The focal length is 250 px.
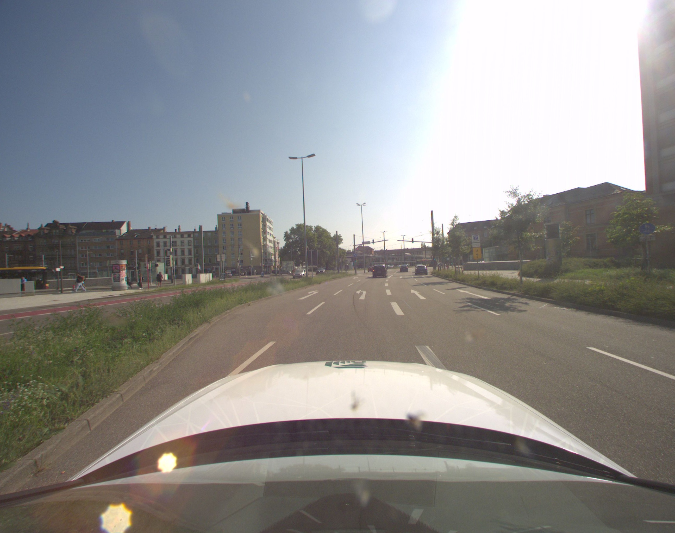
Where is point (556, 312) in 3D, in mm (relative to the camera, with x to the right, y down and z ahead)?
(6663, 1450, 7842)

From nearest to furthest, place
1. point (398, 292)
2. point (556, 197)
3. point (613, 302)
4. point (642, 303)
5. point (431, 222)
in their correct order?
1. point (642, 303)
2. point (613, 302)
3. point (398, 292)
4. point (431, 222)
5. point (556, 197)

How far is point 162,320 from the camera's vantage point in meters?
6.59

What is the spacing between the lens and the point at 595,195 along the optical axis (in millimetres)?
41938

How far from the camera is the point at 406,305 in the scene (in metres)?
9.70

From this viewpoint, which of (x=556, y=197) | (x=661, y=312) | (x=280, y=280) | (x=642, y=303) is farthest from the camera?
(x=556, y=197)

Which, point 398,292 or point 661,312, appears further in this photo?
point 398,292

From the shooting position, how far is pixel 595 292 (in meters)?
8.41

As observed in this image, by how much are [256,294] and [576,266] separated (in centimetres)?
2430

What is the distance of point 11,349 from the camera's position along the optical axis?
3.98 metres

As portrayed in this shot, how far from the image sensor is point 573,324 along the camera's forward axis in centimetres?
615

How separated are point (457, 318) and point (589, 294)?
202 inches

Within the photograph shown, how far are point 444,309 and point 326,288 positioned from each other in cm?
1079

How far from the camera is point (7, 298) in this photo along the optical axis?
62.4ft

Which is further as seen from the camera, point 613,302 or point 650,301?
point 613,302

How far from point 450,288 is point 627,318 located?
10.1 m

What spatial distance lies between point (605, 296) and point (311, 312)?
9.20m

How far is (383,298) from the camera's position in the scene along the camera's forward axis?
12.1 metres

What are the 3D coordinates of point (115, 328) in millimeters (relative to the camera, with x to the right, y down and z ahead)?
(-5599, 1542, 6229)

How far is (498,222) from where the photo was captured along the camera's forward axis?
1385 cm

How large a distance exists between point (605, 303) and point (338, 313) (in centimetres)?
816

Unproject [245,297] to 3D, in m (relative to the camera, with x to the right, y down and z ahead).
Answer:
(-4.08, 1.34, 10.61)

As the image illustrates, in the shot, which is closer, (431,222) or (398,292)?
(398,292)
